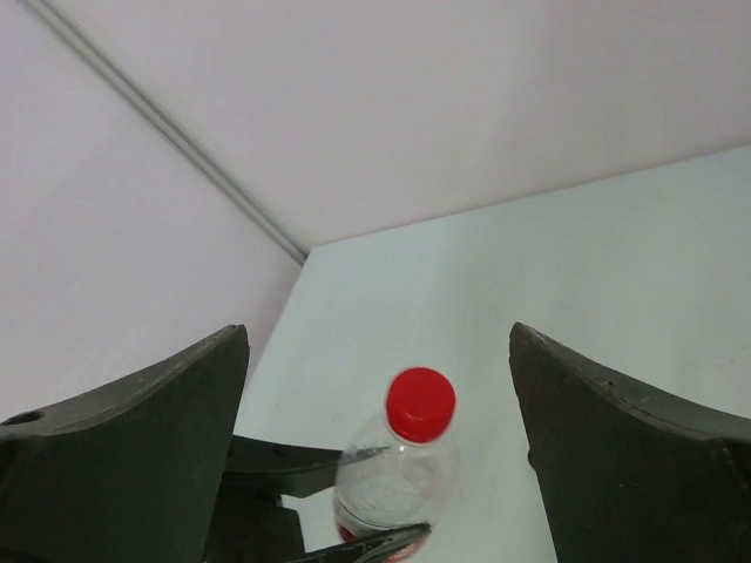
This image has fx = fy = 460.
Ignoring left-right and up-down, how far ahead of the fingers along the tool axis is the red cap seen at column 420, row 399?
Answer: 0.3 in
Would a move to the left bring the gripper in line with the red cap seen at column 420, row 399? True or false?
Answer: False
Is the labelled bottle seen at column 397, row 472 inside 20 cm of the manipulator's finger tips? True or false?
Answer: True
